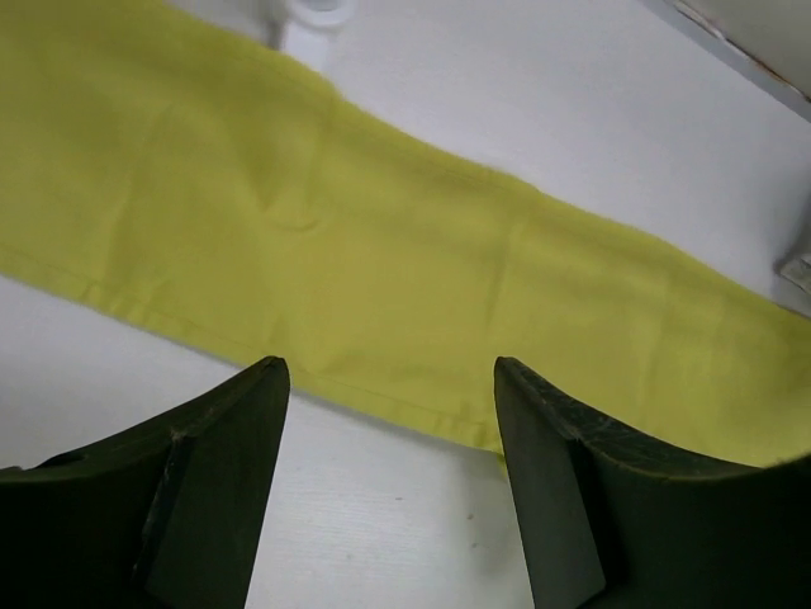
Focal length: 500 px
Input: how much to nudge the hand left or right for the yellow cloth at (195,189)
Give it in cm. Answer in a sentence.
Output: For the fingers to line up with the yellow cloth, the hand should shift 12.9cm to the left.
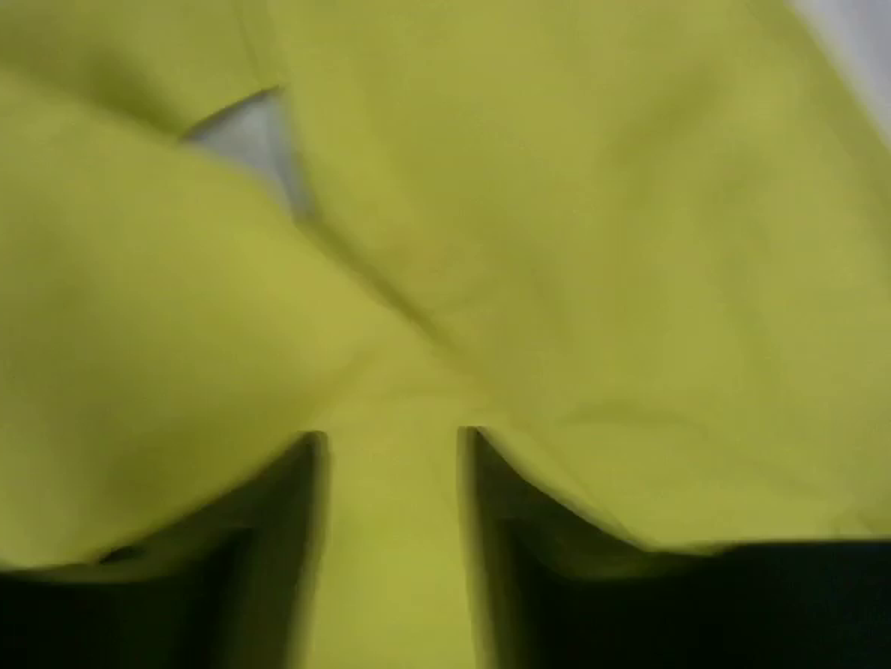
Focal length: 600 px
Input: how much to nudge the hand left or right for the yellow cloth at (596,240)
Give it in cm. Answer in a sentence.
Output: For the fingers to line up with the yellow cloth at (596,240), the hand should shift 10.1cm to the right.
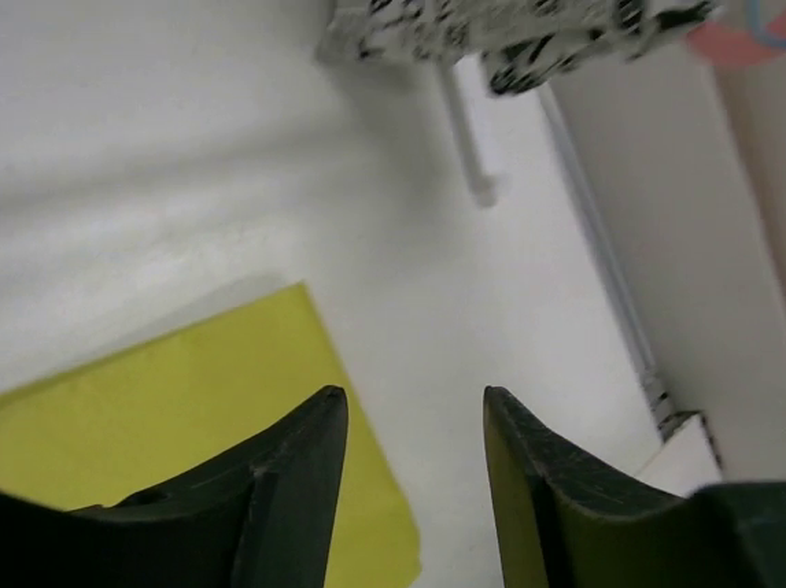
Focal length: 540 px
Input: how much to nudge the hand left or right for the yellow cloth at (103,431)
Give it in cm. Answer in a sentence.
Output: For the fingers to line up with the yellow cloth, the hand should shift 20.4cm to the left.
